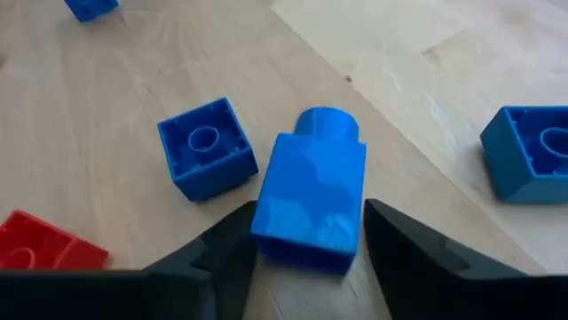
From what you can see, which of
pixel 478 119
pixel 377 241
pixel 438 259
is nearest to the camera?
pixel 438 259

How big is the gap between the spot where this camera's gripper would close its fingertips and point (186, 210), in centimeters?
5.5

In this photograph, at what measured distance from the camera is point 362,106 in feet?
0.48

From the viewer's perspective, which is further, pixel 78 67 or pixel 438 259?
pixel 78 67

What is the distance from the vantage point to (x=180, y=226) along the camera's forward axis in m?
0.12

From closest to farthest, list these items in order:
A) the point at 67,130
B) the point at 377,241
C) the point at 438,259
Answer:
the point at 438,259 → the point at 377,241 → the point at 67,130

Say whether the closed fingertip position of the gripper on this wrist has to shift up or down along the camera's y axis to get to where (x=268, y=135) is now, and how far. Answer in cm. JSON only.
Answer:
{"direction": "up", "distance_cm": 3.1}

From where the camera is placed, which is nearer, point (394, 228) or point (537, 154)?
point (394, 228)

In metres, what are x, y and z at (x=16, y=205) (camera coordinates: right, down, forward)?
(-0.126, 0.021, 0.134)

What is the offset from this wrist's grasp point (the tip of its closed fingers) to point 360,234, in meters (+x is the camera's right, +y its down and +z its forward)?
(0.019, 0.010, 0.002)

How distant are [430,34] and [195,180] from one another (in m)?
0.16

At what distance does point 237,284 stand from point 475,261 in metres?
0.06

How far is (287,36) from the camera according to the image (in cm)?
18.2

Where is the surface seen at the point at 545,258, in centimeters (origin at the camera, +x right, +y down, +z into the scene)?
(9.2, 3.4, 10.1)

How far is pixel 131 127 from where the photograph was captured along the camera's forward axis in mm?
154

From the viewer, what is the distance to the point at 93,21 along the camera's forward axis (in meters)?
0.21

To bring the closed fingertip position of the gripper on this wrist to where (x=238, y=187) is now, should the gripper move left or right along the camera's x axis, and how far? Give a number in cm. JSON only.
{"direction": "left", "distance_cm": 3.1}

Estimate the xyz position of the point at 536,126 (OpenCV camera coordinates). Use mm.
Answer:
(97, -13, 110)

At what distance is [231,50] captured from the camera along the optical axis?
181 millimetres

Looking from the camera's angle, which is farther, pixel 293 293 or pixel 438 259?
pixel 293 293

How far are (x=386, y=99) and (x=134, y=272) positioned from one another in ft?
0.46

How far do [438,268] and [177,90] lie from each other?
0.508 feet

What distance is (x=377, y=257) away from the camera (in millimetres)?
93

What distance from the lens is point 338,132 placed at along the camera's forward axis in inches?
4.00

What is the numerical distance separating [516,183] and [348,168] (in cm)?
6.4

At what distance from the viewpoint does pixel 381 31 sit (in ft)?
0.58
